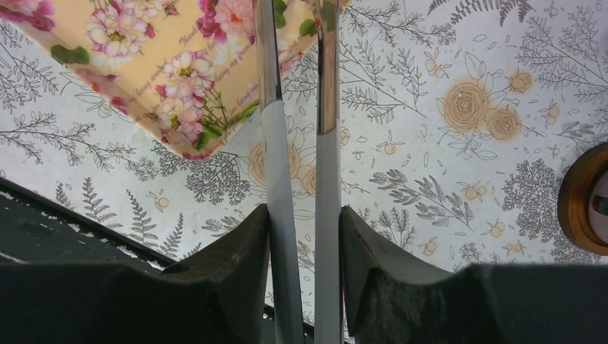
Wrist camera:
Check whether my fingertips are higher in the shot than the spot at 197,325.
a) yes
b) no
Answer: a)
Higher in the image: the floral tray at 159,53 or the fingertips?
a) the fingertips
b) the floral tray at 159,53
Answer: b)
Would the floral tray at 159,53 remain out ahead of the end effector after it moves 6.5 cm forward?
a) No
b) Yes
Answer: b)
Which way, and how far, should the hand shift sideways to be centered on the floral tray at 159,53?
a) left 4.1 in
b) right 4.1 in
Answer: a)
